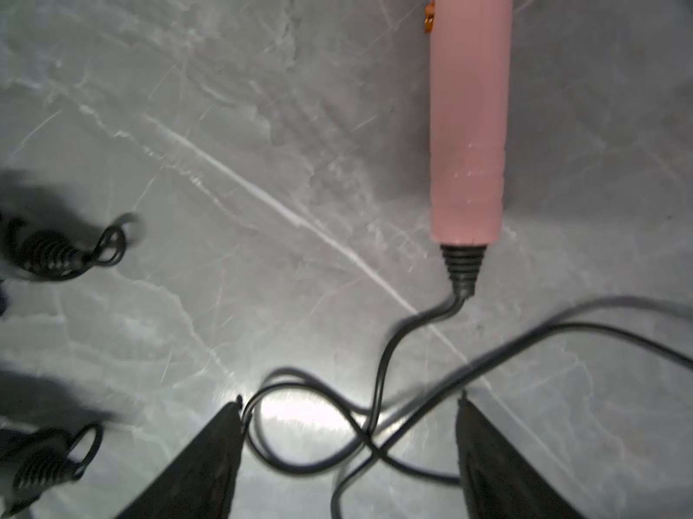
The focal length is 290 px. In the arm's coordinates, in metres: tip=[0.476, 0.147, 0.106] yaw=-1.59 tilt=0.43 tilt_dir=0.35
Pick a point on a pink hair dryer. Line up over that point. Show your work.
Pink hair dryer: pixel (469, 26)
Spot straight below the gripper: (364, 330)
Gap right in the image ≈ 0.046 m
Gap up in the image ≈ 0.138 m
Image right, in the arm's axes = (cos(yaw), sin(yaw)) = (cos(-1.59), sin(-1.59)) = (-0.019, -1.000)
Image up, in the arm's axes = (-sin(yaw), cos(yaw)) = (1.000, -0.019)
Move = gap right × image right + gap up × image up = 0.046 × (-0.019, -1.000) + 0.138 × (1.000, -0.019) = (0.137, -0.049) m
Goal = tip + move = (0.476, 0.147) + (0.137, -0.049) = (0.613, 0.098) m
Distance to move = √(0.137² + (-0.049)²) = 0.145 m
Lined up to begin with (within 0.02 m)? 0.145 ≥ 0.02, so no
